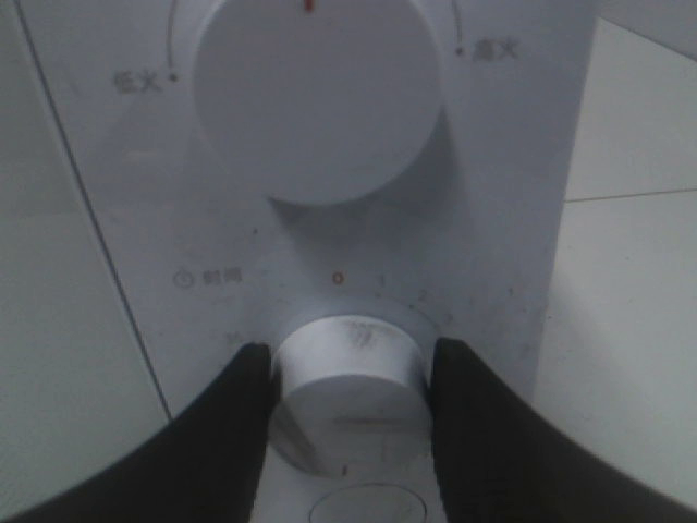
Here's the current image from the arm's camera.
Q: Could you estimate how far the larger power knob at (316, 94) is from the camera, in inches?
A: 3.1 inches
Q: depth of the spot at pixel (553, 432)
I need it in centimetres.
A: 8.2 centimetres
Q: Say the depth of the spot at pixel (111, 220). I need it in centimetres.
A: 10.7 centimetres
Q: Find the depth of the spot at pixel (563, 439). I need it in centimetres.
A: 8.0 centimetres
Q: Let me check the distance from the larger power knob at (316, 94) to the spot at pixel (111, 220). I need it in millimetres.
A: 54 millimetres
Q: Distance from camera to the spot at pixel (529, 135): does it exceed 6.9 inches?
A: no
